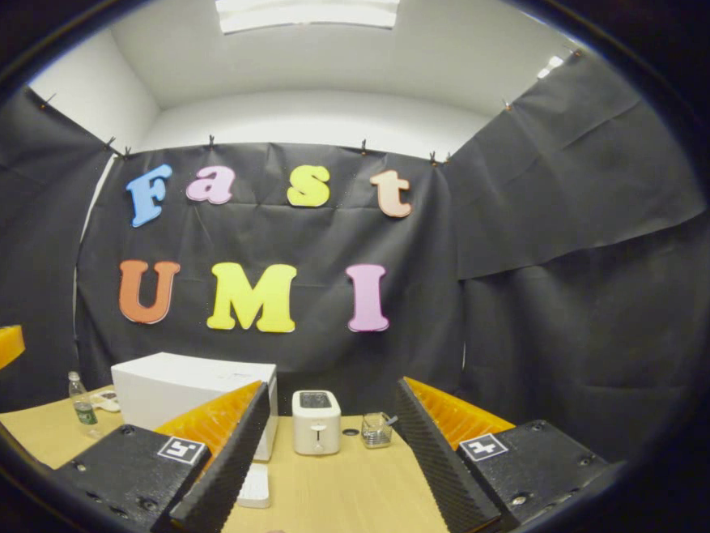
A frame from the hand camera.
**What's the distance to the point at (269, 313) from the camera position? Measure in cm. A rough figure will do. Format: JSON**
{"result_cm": 97}

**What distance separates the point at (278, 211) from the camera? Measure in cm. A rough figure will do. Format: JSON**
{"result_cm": 109}

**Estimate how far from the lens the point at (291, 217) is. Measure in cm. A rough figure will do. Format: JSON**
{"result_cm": 110}

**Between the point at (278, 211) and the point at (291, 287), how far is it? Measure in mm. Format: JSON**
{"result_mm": 395}

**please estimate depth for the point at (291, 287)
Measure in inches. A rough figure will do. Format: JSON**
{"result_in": 40}

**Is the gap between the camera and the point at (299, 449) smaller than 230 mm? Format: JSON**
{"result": false}

